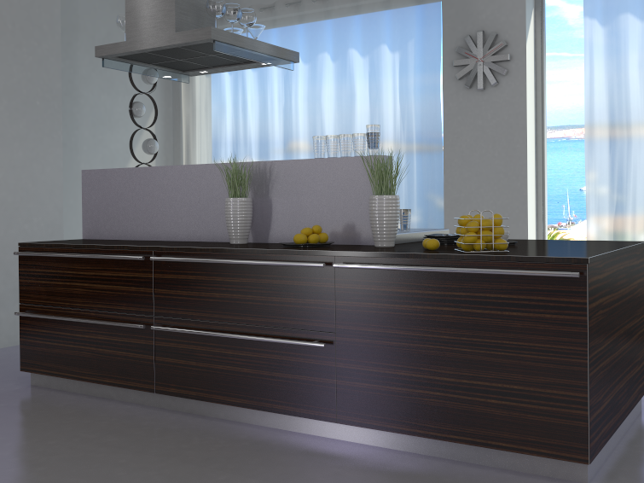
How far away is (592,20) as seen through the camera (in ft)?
19.6

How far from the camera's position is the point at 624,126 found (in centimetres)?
588

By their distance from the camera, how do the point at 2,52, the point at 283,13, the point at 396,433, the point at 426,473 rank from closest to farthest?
the point at 426,473 < the point at 396,433 < the point at 2,52 < the point at 283,13

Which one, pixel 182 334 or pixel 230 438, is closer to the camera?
pixel 230 438

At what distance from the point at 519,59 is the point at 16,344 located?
463cm

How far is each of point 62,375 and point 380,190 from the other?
216 centimetres

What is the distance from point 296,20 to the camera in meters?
7.52

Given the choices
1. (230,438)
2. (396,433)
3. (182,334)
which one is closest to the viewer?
(396,433)

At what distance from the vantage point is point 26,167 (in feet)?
19.5

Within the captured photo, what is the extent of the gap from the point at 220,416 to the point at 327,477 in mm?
991

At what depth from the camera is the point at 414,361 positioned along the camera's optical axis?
3.16m

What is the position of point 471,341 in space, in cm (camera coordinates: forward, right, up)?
(302, 59, -40)

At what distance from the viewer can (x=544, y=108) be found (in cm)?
639

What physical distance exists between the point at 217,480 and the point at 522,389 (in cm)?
123

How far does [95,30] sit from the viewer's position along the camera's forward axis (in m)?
7.57

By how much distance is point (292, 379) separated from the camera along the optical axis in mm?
3496

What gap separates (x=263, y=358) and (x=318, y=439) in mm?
451

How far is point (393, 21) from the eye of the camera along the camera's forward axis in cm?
686

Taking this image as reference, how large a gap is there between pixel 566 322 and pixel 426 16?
4.50 metres

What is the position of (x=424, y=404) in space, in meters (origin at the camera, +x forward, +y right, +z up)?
(3.15, 0.42, -0.67)

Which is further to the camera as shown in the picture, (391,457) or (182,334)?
(182,334)

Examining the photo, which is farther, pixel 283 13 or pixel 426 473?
pixel 283 13

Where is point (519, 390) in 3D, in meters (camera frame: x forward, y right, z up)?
(2.92, 0.76, -0.57)
